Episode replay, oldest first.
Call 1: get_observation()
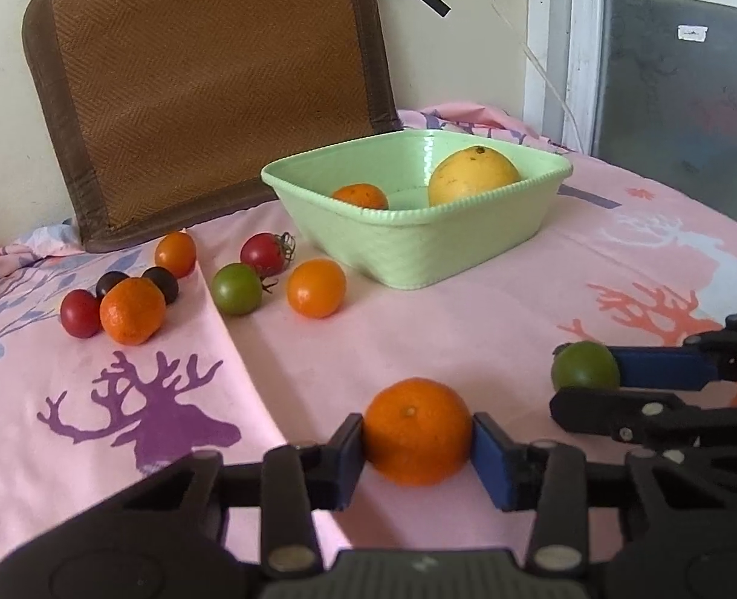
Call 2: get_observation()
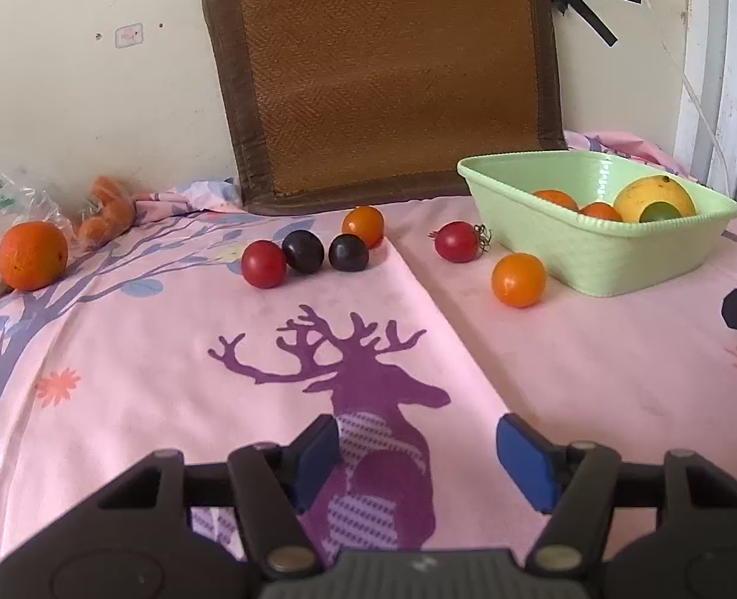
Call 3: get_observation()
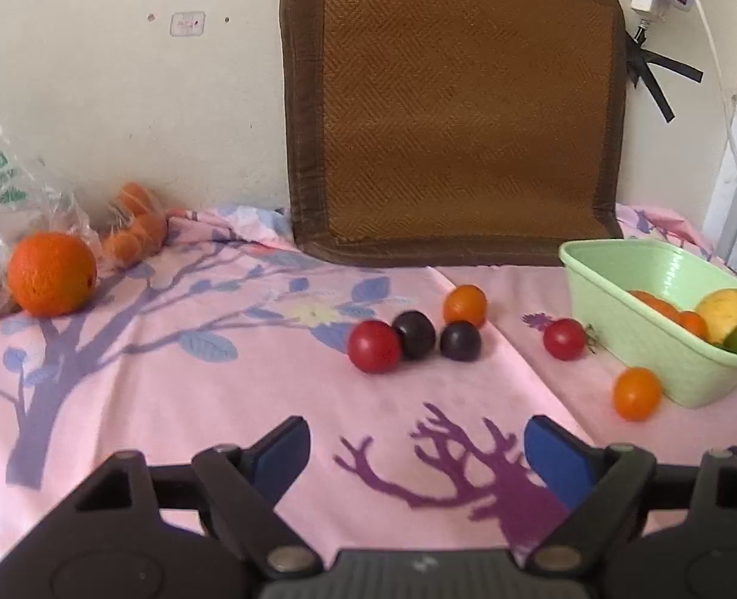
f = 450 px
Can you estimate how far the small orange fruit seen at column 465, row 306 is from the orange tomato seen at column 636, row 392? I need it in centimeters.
12.1 centimeters
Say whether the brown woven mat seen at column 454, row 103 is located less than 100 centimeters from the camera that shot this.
yep
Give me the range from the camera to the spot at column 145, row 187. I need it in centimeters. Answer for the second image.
47.4 centimeters
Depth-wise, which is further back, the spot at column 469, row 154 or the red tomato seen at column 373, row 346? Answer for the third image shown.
the spot at column 469, row 154
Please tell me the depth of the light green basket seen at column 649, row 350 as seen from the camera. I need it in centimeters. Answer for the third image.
24.2 centimeters
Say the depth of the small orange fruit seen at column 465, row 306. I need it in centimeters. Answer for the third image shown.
28.7 centimeters
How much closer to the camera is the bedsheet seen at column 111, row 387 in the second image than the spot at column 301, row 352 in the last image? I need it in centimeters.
6.1 centimeters
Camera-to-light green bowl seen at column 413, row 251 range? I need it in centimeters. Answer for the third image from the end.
22.9 centimeters
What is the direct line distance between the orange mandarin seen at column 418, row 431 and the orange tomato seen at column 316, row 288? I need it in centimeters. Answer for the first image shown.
11.3 centimeters
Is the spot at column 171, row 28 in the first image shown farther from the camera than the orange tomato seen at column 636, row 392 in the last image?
yep
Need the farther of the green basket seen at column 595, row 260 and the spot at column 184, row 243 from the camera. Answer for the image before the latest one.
the spot at column 184, row 243
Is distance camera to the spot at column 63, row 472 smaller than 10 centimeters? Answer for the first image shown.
nope
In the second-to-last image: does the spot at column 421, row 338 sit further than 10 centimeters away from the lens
yep
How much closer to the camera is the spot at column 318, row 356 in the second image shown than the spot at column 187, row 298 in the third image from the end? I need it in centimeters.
5.0 centimeters
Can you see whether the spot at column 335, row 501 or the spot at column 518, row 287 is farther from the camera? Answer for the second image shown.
the spot at column 518, row 287
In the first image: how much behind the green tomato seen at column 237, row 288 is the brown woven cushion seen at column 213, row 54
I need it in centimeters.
16.7 centimeters
